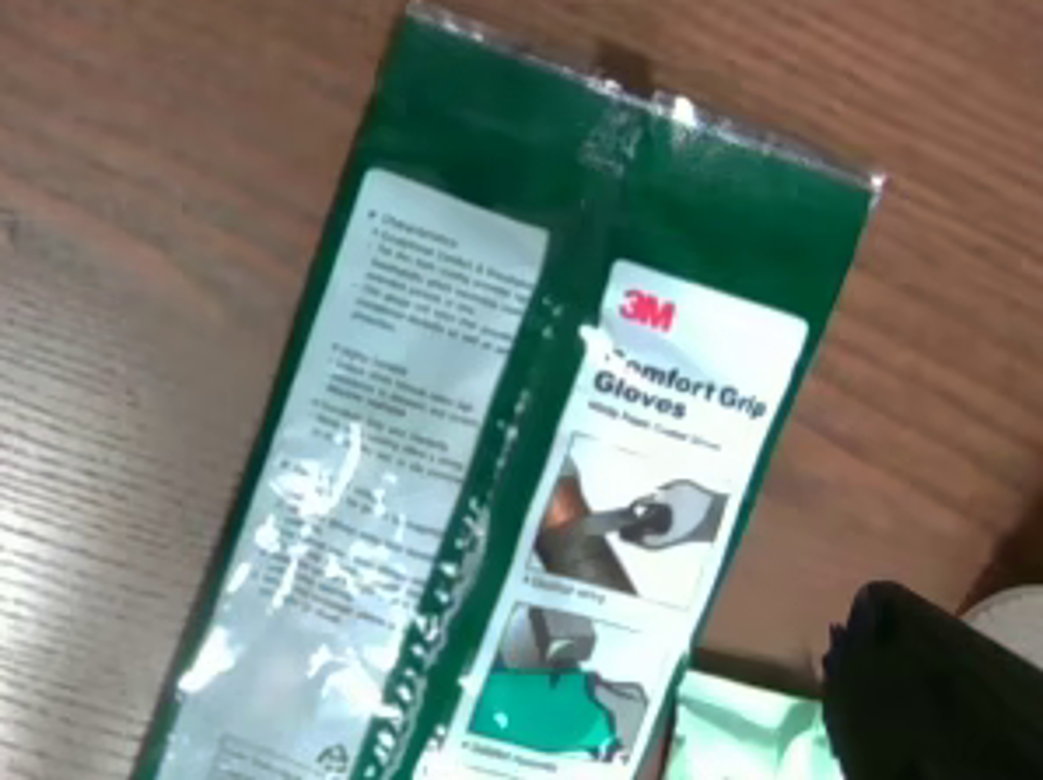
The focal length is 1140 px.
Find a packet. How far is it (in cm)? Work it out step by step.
Location: (586, 246)
Edge pixels: (260, 432), (709, 601)
Apparent size = sqrt((709 - 260)^2 + (601 - 432)^2) = 480 px
Physical size: about 13.5 cm
Distance from the camera = focal length * physical size / apparent size = 1140 * 13.5 / 480 = 32.1 cm
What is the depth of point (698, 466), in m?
0.31
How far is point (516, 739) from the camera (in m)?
0.31
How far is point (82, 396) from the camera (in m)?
0.30
